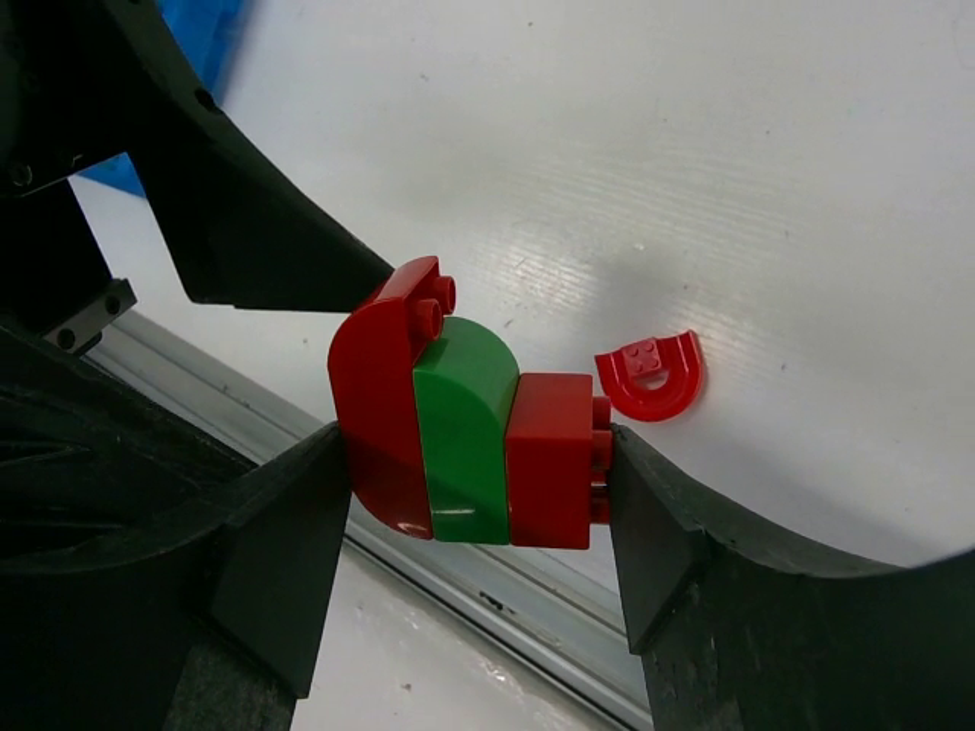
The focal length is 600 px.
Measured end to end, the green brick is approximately 5 cm.
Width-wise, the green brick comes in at 2 cm.
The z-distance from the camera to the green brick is 13 cm.
